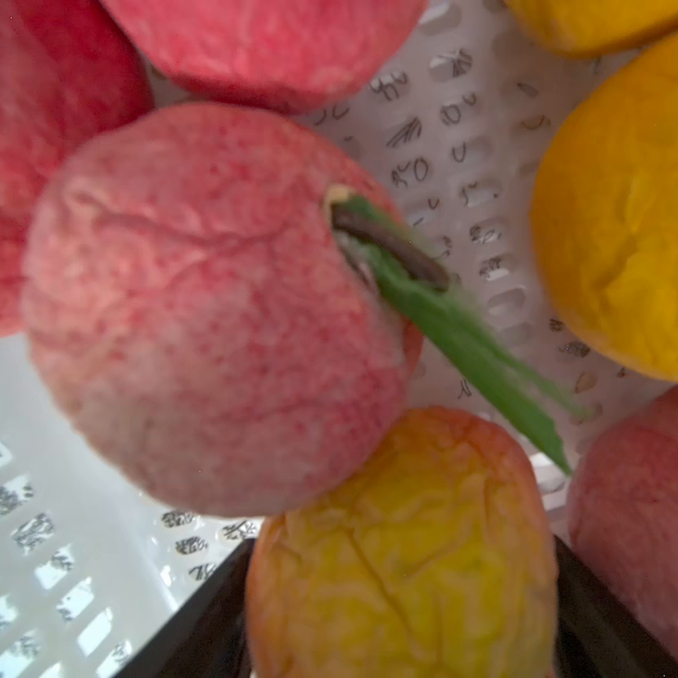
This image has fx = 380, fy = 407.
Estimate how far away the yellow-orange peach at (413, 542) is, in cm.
7.2
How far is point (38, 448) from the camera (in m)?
0.103
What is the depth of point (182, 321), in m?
0.046
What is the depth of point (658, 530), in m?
0.071
